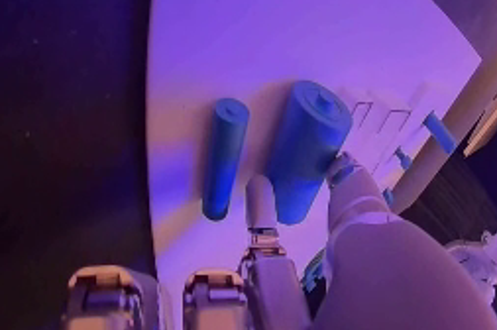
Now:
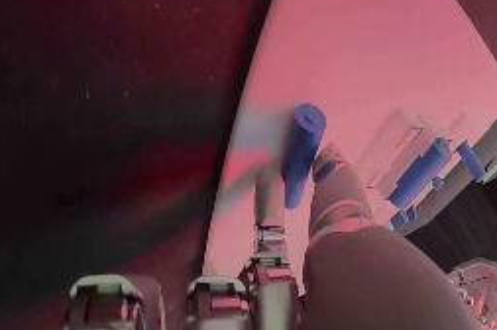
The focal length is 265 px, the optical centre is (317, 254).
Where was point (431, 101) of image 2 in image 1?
[379, 71]
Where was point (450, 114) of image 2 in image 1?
[407, 86]
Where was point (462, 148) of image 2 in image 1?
[429, 120]
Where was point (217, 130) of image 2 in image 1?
[130, 142]
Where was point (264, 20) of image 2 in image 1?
[152, 18]
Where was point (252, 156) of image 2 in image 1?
[175, 161]
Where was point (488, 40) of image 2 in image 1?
out of view
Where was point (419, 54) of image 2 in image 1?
[350, 19]
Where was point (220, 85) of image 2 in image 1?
[122, 96]
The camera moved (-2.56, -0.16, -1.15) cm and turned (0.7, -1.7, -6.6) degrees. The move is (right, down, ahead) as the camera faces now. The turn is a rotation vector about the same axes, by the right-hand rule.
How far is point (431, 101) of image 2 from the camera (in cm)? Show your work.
Match in image 1: (379, 71)
Lens distortion: too large to triangulate
Estimated depth ~ 17.1 cm
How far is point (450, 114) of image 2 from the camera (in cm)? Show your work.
Match in image 1: (407, 86)
Lens distortion: too large to triangulate
Estimated depth ~ 20.9 cm
